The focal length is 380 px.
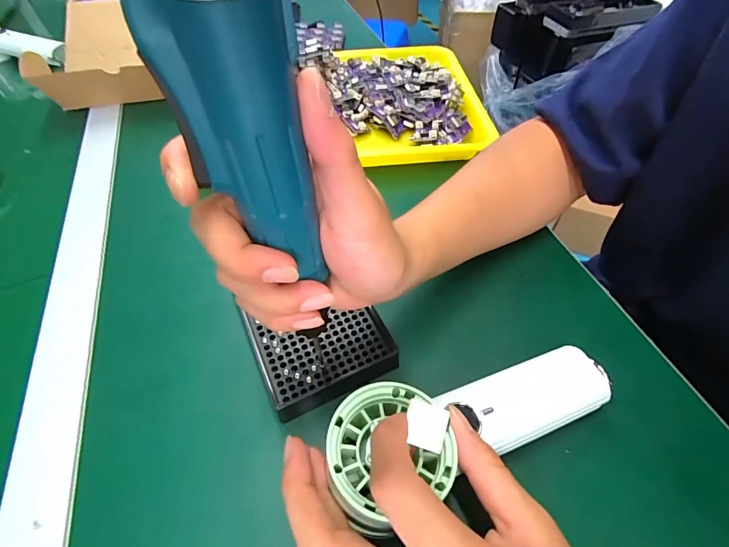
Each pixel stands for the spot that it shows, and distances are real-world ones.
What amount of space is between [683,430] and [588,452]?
0.214 ft

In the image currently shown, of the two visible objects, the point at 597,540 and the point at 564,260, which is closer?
the point at 597,540

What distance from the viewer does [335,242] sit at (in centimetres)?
16.9

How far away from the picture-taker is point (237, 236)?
6.29 inches

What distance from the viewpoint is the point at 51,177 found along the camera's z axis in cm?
46.6

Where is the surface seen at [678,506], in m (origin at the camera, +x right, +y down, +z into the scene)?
(0.180, 0.134, 0.218)

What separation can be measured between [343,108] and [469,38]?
140.0 cm

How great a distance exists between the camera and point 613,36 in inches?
44.52

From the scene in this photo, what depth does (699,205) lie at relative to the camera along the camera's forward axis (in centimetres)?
24.3

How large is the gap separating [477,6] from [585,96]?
163.4 centimetres

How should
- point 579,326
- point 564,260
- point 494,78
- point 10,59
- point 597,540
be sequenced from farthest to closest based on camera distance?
point 494,78, point 10,59, point 564,260, point 579,326, point 597,540

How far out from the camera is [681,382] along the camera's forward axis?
0.260m

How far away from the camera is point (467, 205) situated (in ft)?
0.858

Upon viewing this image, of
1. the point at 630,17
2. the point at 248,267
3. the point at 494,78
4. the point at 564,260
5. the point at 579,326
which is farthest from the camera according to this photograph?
the point at 494,78

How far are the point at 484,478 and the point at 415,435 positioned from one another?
3.7 centimetres

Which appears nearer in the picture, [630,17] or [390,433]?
[390,433]

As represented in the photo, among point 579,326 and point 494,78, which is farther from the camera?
point 494,78

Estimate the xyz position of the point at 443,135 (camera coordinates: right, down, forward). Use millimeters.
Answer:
(89, -156, 428)

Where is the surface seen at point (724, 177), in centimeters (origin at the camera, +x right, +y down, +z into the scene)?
(21.0, -5.6, 22.1)

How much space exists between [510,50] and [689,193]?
1307 millimetres

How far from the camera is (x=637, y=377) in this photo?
0.864ft

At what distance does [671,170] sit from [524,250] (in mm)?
109

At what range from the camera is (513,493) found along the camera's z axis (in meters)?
0.173
